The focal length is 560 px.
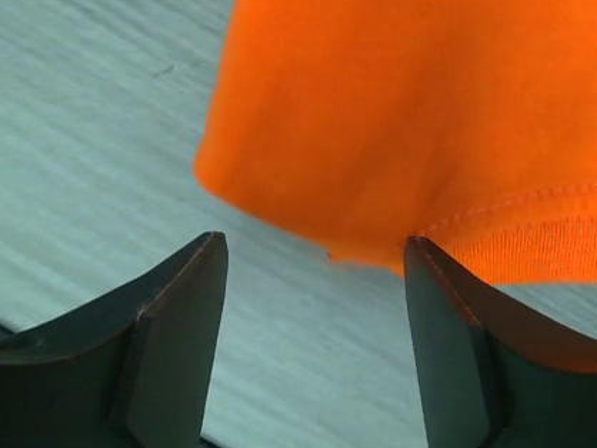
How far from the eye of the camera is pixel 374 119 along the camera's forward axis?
0.146 m

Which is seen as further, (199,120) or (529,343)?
(199,120)

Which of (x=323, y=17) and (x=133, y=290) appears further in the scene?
(x=323, y=17)

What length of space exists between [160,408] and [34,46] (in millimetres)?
125

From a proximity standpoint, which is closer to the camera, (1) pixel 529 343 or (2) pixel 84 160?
(1) pixel 529 343

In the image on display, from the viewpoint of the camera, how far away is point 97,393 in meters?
0.070

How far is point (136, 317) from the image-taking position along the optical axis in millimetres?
90

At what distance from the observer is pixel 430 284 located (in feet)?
0.376

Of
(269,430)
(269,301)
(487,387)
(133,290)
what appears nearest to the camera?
(487,387)

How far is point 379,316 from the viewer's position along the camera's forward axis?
18.4 centimetres

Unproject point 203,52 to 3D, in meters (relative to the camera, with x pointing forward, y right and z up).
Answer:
(0.160, -0.028, 0.050)

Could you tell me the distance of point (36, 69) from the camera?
0.171 meters

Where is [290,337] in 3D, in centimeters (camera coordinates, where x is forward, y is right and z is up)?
(19.3, -0.3, -3.8)

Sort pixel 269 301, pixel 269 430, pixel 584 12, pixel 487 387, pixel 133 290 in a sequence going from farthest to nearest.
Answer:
pixel 269 430, pixel 269 301, pixel 584 12, pixel 133 290, pixel 487 387

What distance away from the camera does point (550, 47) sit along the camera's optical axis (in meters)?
0.129

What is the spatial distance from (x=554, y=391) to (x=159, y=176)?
5.72 inches

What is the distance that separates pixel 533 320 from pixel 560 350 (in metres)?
0.015

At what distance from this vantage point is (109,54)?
0.166 m

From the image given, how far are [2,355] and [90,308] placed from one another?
0.091ft

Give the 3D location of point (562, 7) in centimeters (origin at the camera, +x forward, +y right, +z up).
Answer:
(12.5, 6.2, 5.1)

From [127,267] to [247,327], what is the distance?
4.6 centimetres

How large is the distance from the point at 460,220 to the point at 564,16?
58 millimetres

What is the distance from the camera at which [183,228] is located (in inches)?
7.25
